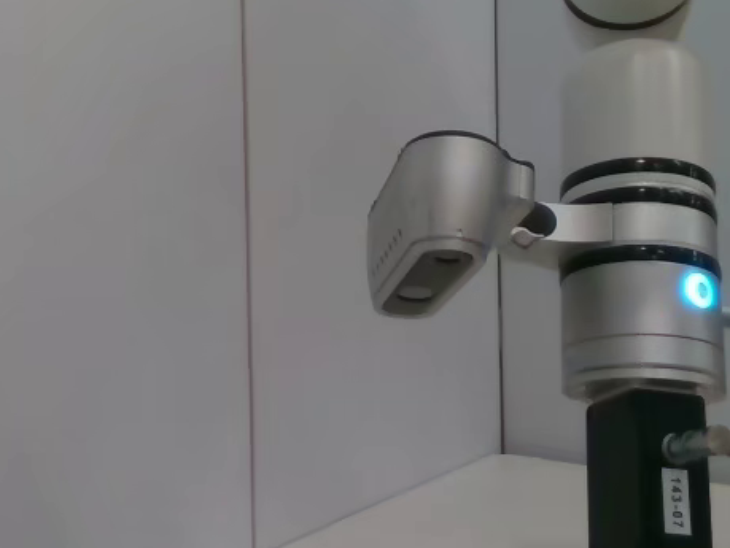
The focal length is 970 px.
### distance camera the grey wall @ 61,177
53.4 centimeters

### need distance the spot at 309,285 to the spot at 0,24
30.7 centimeters

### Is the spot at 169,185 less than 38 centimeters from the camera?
no

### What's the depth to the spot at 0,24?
49.9 centimeters

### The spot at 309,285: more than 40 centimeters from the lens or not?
yes

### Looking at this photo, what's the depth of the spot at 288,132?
70.3 centimeters

